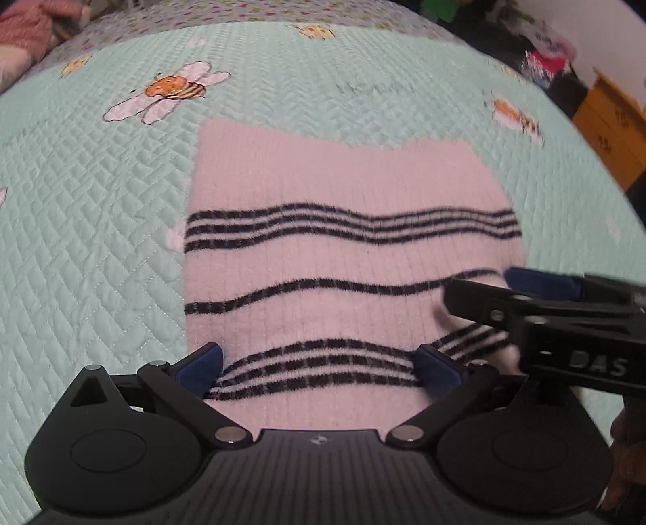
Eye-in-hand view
Which is closer: the spot at pixel [534, 393], the spot at pixel [370, 127]?
spot at pixel [534, 393]
Depth reading at the spot at pixel [91, 225], in millimetres? No need to be exact. Just the number.
213
What's nearer the camera in this picture, the spot at pixel [316, 42] or the spot at pixel [176, 270]?
spot at pixel [176, 270]
quick q: the spot at pixel [460, 406] under 30 mm from the cam? (yes/no)
No
What is the depth value of the spot at pixel [428, 256], in millimetres? No need to be exact. Just the number.
183
Can you estimate how far the spot at pixel [176, 270] is from the spot at pixel [370, 127], in millimetres? No need to be exact. Just the number.
256
